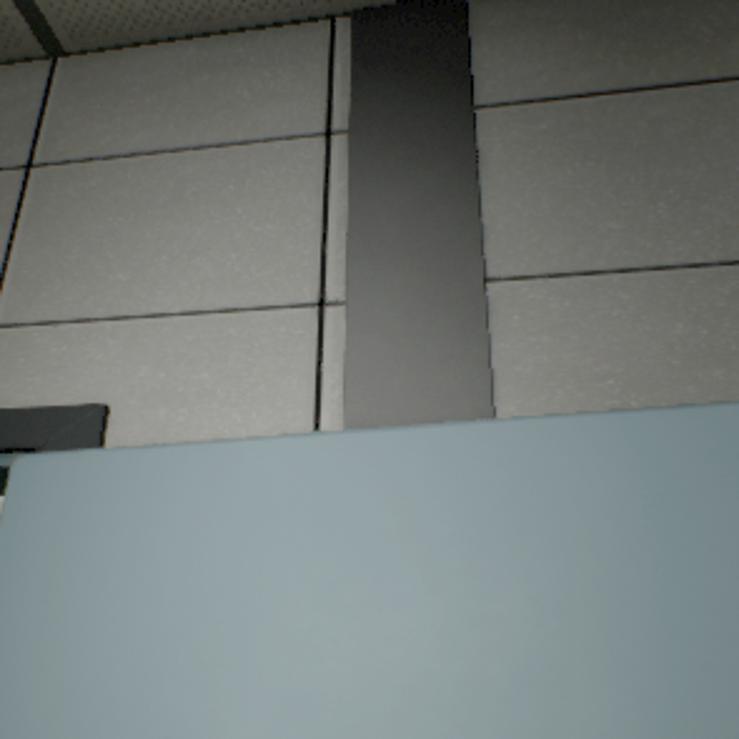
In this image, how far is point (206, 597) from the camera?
4.53 ft

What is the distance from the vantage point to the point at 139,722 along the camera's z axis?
131 cm

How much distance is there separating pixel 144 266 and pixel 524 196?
0.90 m

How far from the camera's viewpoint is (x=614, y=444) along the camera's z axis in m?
1.34

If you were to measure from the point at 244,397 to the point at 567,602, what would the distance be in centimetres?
78

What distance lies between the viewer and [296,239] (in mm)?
1857

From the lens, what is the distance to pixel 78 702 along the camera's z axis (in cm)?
135

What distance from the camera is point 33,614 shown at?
144 cm

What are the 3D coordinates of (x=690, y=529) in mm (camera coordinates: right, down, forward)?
(484, 245, 1261)

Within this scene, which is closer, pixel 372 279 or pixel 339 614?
pixel 339 614

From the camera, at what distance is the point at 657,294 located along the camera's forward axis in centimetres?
167

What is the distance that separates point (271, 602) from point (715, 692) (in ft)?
2.23

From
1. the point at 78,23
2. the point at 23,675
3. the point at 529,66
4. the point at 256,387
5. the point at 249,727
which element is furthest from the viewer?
the point at 78,23

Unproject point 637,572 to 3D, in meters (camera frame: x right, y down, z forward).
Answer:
(0.40, 0.31, 1.25)

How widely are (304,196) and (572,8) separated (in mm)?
834

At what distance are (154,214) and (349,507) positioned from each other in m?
0.97

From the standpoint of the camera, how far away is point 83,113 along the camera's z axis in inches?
84.3

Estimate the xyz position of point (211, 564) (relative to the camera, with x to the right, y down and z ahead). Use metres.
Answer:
(-0.28, 0.35, 1.41)

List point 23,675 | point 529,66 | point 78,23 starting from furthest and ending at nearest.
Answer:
point 78,23 → point 529,66 → point 23,675

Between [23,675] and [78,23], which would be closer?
[23,675]

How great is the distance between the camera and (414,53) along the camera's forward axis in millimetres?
2015

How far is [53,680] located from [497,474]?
2.80ft

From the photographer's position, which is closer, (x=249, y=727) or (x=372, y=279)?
(x=249, y=727)
